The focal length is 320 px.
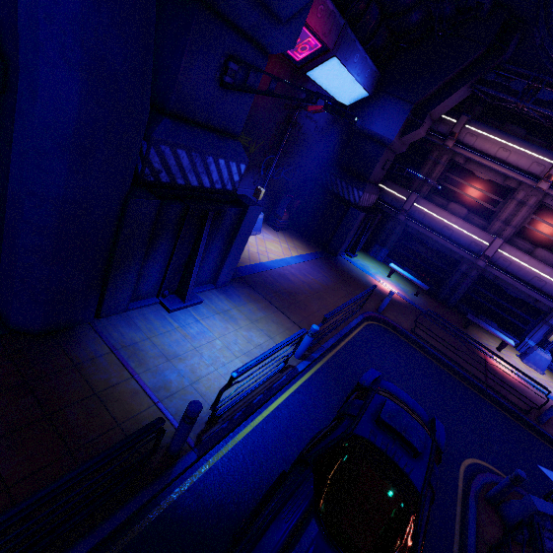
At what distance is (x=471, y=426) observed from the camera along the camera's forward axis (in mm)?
9610

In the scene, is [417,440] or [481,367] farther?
[481,367]

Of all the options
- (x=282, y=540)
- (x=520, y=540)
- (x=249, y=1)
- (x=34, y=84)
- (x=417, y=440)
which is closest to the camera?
(x=282, y=540)

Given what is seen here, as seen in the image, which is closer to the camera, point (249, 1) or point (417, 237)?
point (249, 1)

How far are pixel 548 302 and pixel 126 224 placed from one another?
19.7 meters

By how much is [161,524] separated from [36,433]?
215 cm

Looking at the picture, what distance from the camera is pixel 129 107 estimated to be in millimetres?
4673

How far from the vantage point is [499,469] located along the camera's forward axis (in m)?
8.46

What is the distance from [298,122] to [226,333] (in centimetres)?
1063

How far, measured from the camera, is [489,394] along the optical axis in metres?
11.6

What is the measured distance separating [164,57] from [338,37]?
8097mm

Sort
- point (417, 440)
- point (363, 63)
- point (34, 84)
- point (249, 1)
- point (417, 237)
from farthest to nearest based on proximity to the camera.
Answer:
point (417, 237) → point (363, 63) → point (249, 1) → point (417, 440) → point (34, 84)

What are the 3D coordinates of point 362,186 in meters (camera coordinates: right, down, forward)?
(4.60, -4.81, 16.52)

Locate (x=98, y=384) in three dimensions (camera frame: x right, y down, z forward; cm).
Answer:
(-304, 184, 559)

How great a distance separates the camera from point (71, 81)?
405 centimetres

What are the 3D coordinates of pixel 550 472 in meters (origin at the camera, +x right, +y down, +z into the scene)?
(8.27, 5.90, 9.33)

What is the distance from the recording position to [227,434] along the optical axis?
5.88m

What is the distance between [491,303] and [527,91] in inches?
431

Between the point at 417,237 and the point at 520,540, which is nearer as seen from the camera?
the point at 520,540

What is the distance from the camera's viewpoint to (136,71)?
4.59 meters

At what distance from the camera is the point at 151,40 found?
4.77 metres

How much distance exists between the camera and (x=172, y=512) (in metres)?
4.69

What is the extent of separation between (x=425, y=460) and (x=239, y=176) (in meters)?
7.37
